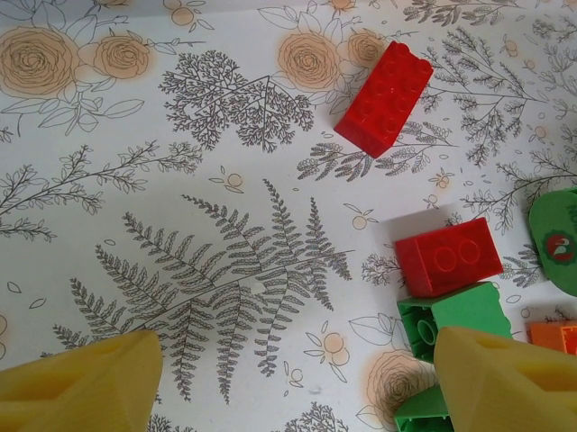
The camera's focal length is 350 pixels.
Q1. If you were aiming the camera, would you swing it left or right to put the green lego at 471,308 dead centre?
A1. right

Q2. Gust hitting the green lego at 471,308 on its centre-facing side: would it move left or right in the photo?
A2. right

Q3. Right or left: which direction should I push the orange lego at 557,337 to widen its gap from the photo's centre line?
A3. right

